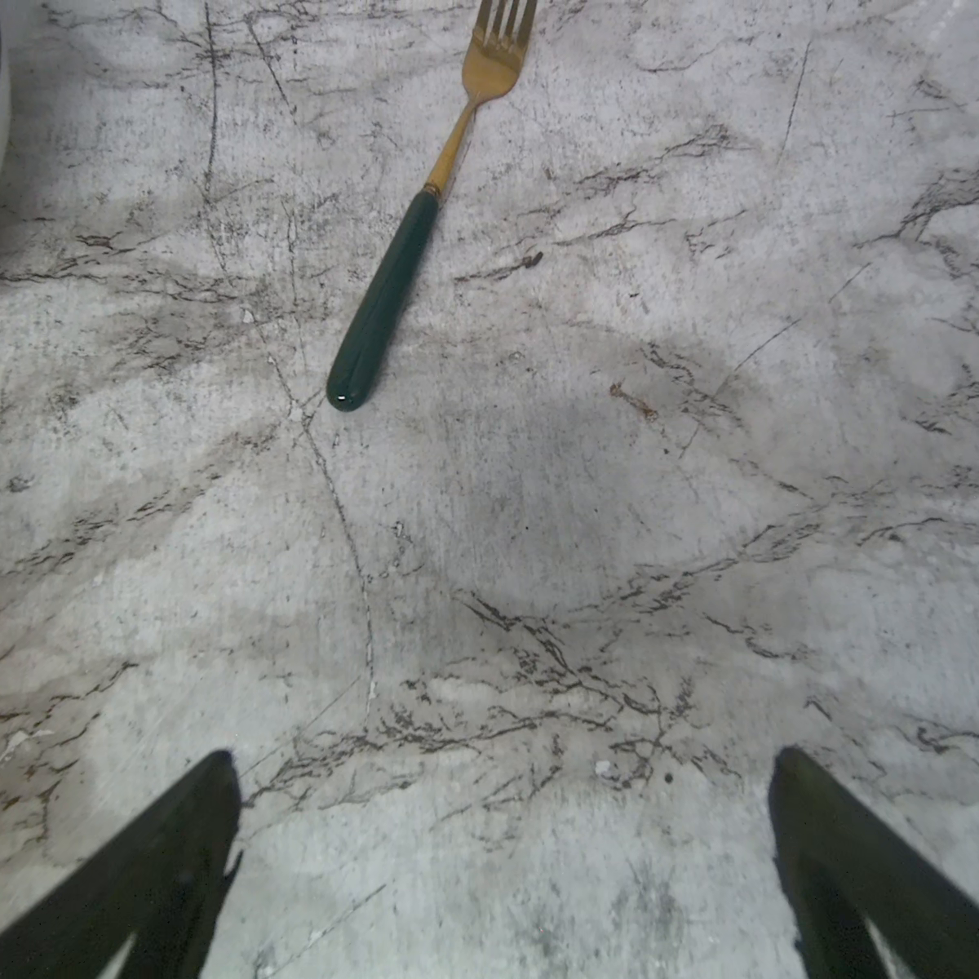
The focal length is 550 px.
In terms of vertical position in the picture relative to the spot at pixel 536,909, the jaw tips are further up.
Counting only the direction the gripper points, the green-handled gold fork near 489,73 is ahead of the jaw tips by 21.7 cm.
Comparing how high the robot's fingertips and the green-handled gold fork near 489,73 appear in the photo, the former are lower.
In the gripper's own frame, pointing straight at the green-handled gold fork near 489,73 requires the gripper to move up.
